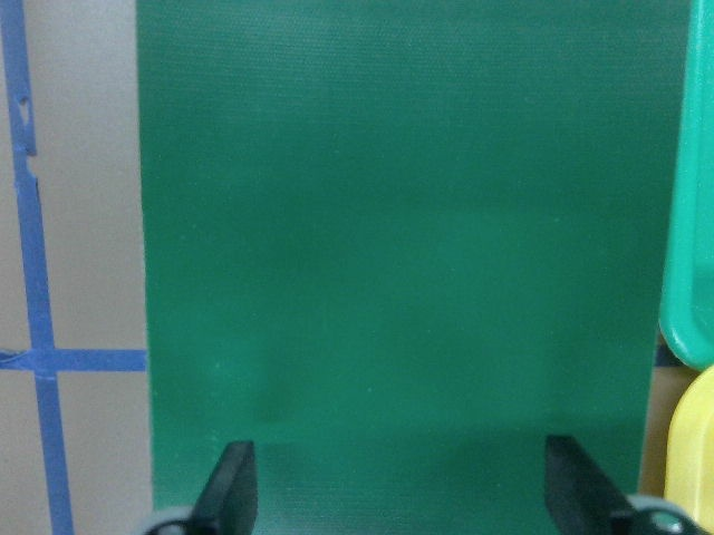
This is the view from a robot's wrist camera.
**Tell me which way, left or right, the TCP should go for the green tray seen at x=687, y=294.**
Right

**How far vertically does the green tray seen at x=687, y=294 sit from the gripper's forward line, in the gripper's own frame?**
Up by 4.5 cm

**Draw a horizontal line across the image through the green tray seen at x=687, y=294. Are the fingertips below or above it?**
Below

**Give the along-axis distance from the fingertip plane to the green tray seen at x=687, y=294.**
4.1 cm

